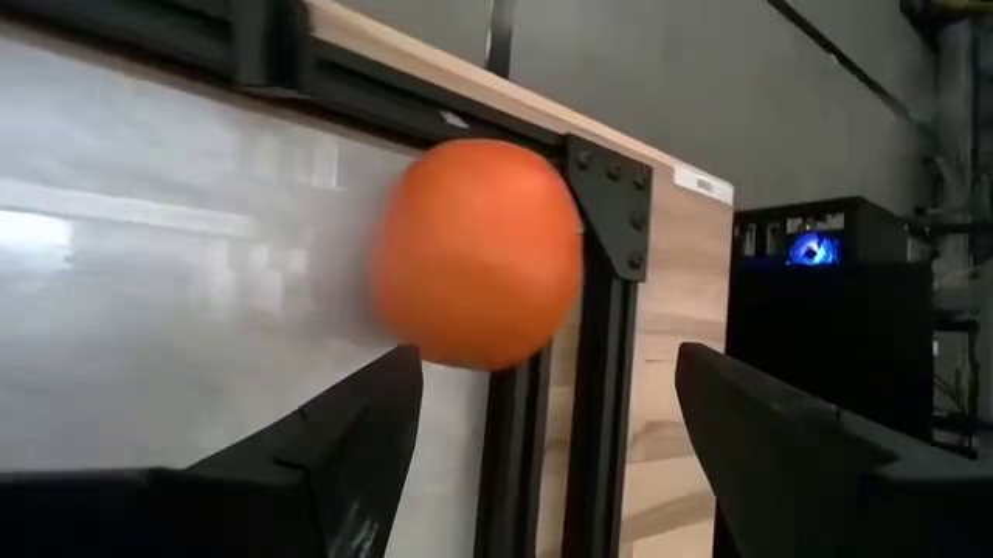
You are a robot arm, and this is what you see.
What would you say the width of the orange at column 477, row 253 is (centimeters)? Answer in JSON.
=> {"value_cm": 6.6}
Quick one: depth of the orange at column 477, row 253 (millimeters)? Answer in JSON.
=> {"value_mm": 146}
